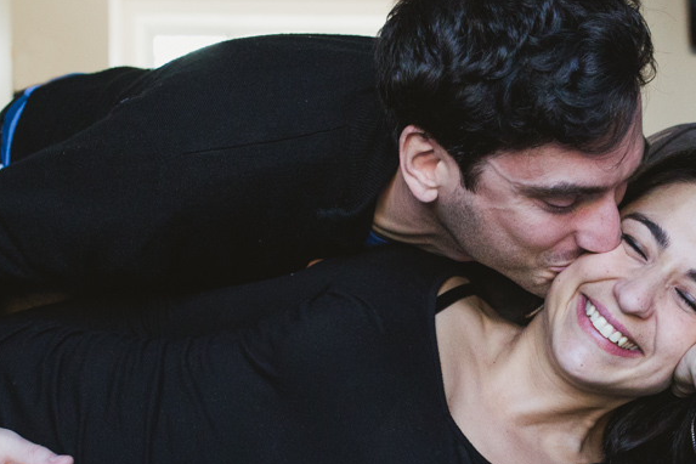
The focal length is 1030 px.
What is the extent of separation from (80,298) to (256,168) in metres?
0.33

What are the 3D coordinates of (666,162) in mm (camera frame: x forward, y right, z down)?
(1315, 407, -89)

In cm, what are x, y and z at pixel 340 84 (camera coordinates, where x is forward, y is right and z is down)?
(137, -1, -19)

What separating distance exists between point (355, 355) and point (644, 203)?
41cm

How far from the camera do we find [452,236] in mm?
1340

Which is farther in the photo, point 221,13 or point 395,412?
point 221,13

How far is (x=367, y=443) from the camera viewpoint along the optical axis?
3.59ft

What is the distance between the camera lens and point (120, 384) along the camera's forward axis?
118 cm

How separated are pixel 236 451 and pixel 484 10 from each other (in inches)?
23.0

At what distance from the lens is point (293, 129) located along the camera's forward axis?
4.26ft

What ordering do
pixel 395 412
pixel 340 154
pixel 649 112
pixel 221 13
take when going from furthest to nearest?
pixel 221 13 > pixel 649 112 > pixel 340 154 > pixel 395 412

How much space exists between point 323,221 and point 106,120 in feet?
0.98

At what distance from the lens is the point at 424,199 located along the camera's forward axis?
1.31 meters

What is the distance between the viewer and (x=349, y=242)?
54.7 inches

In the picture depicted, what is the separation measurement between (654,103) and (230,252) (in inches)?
124

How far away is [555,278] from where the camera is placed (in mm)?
1267

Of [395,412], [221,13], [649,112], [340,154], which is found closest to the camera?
[395,412]

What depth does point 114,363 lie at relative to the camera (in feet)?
3.98

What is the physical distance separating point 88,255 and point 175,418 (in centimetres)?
26

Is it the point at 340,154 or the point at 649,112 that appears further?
the point at 649,112

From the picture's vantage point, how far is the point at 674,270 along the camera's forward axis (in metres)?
1.19

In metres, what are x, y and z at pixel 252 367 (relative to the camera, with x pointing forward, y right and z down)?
(1.18, -0.11, 0.16)
